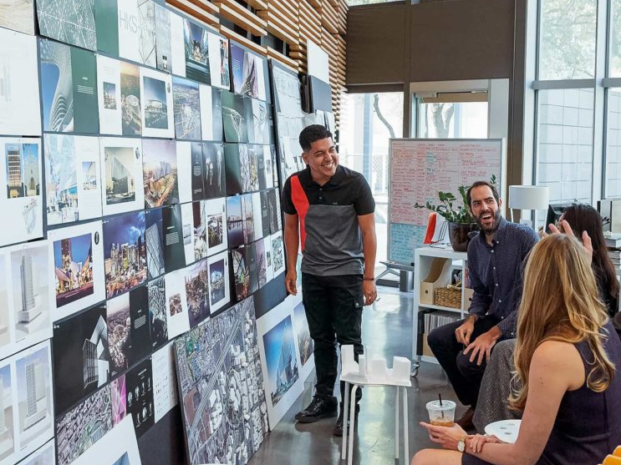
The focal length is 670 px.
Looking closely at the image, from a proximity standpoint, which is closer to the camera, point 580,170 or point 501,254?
point 501,254

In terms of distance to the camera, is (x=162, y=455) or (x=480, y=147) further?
(x=480, y=147)

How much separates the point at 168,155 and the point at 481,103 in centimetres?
567

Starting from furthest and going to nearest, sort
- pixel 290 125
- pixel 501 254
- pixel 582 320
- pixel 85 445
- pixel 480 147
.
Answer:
pixel 480 147
pixel 290 125
pixel 501 254
pixel 85 445
pixel 582 320

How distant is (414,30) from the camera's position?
823cm

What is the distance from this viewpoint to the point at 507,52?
7781 millimetres

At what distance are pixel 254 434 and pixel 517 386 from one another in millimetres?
1591

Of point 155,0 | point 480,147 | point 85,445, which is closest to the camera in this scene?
point 85,445

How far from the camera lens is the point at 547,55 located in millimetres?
7928

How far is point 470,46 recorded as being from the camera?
7950 millimetres

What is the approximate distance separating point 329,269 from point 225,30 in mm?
1660

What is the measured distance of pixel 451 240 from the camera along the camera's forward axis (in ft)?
17.6

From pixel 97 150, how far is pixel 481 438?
179cm

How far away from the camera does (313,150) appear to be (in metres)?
4.23

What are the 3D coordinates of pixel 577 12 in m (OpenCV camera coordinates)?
(3.11, -2.56, 7.74)

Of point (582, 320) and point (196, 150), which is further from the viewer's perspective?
point (196, 150)

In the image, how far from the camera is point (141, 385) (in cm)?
307

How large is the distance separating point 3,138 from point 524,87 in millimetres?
6714

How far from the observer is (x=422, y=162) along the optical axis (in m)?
7.74

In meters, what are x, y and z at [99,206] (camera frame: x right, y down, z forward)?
(-0.83, -0.10, 2.68)

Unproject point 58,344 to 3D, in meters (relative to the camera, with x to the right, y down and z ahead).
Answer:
(-0.89, 0.40, 2.43)

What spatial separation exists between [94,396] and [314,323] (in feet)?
6.76

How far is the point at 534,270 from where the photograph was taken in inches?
85.5
